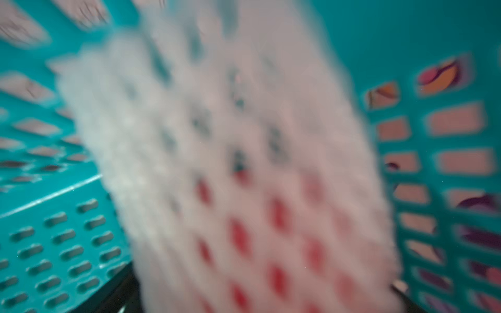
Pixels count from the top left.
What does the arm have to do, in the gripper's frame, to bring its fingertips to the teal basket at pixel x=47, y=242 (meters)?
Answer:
Estimate: 0.104 metres left, 0.008 metres up and 0.001 metres back.
